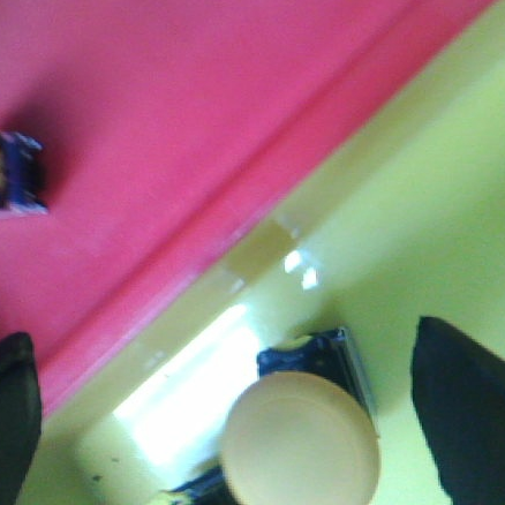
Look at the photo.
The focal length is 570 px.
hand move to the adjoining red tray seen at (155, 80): left by 1.2 in, up by 1.6 in, forward by 5.2 in
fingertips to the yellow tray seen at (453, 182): right by 3.0 in, up by 0.5 in, forward by 3.5 in
